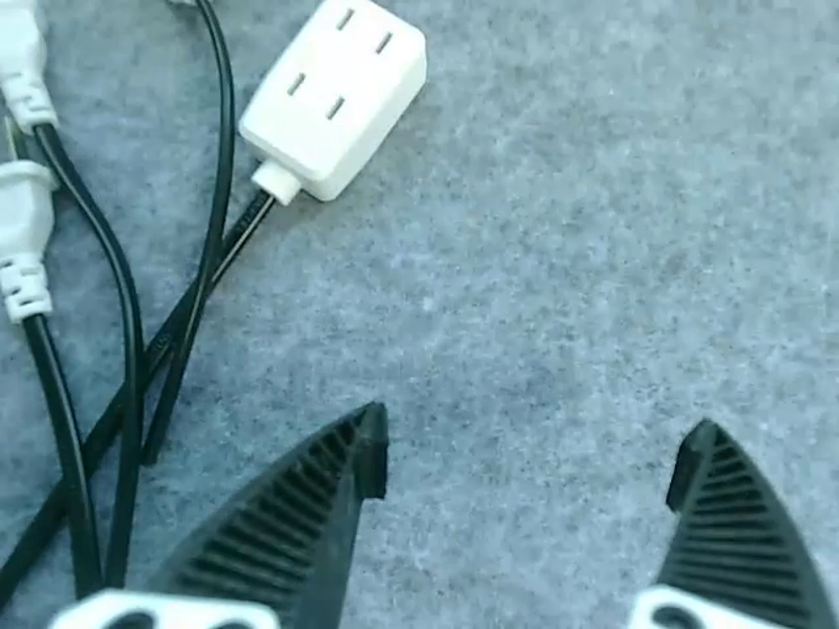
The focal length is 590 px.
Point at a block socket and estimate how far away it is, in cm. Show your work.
Position in the image: (334, 98)
Endpoints: (284, 53), (389, 130)
Apparent size = sqrt((389 - 284)**2 + (130 - 53)**2) = 130 px
Physical size ~ 3.2 cm
Distance = focal length * physical size / apparent size = 590 * 3.2 / 130 = 14.5 cm
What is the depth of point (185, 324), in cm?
14.6
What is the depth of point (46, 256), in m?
0.153
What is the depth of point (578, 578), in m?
0.142
